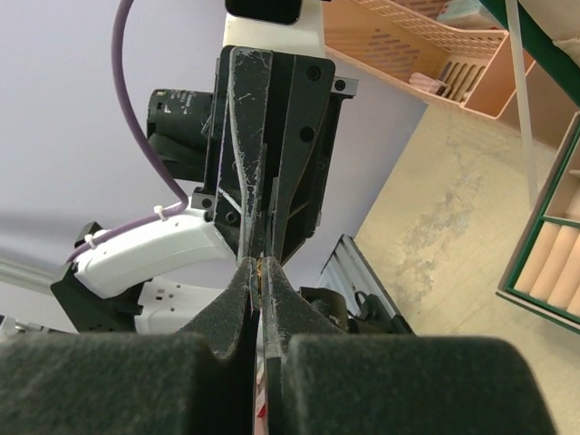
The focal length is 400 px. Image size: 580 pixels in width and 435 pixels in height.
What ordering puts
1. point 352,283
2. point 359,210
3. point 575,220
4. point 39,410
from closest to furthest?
point 39,410
point 575,220
point 352,283
point 359,210

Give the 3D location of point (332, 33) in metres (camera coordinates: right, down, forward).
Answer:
(0.064, -0.285, 0.619)

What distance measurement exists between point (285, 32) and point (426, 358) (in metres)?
0.214

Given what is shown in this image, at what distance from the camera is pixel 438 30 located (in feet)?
1.846

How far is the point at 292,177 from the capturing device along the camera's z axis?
0.190 m

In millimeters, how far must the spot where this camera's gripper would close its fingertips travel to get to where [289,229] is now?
77

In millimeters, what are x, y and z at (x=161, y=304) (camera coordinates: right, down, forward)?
(-152, 102, 455)

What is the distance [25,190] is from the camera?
0.687m

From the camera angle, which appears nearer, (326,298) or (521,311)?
(521,311)

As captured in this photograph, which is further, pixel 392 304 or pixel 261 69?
pixel 392 304

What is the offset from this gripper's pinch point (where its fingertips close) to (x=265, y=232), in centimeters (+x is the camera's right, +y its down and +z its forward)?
(0.0, -1.1, 2.6)

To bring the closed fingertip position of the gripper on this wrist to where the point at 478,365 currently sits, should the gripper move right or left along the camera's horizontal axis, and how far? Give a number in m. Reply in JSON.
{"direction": "right", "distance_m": 0.027}

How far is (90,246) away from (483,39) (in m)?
0.529

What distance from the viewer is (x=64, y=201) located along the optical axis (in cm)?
70.3

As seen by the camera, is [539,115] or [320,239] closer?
[539,115]

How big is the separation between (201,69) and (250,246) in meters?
0.556

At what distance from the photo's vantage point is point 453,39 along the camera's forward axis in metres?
0.571

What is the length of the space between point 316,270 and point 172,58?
1.617ft

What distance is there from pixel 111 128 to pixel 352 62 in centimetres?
41.2

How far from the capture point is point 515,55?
1.035 ft

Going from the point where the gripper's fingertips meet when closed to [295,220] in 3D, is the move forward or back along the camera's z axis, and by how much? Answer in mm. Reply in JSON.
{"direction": "forward", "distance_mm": 79}

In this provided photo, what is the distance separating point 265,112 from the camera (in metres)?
0.198

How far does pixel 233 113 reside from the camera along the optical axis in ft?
0.644

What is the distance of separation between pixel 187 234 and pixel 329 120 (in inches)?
7.58

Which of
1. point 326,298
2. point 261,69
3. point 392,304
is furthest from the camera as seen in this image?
point 392,304

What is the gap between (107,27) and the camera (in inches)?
23.52

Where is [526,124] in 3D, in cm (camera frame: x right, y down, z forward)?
(18.9, -7.4, 32.8)
